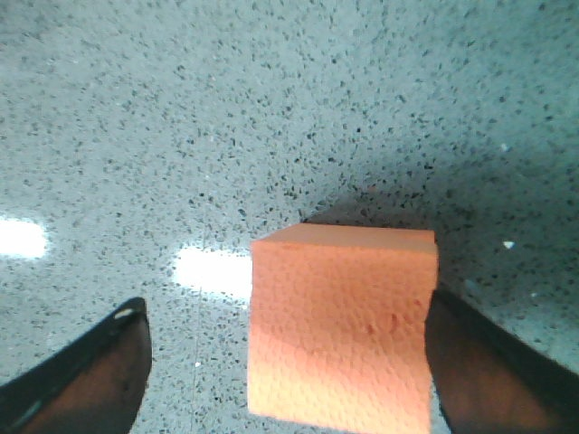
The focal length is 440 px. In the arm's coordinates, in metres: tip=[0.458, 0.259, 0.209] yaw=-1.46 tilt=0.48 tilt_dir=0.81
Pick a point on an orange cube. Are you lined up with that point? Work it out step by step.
Orange cube: at (344, 320)
Where the gripper would land: (321, 307)
Offset right in the picture ≈ 0.007 m
Offset up in the picture ≈ -0.004 m
Picture right, in the arm's axes = (cos(yaw), sin(yaw)) = (cos(-1.46), sin(-1.46)) = (0.111, -0.994)
Picture up, in the arm's axes = (-sin(yaw), cos(yaw)) = (0.994, 0.111)
Move = offset right × picture right + offset up × picture up = 0.007 × (0.111, -0.994) + (-0.004) × (0.994, 0.111) = (-0.003, -0.007) m
Target = tip + move = (0.458, 0.259) + (-0.003, -0.007) = (0.455, 0.252) m
Distance to move = √((-0.003)² + (-0.007)²) = 0.008 m
Lined up (within 0.02 m)? 0.008 < 0.02, so yes
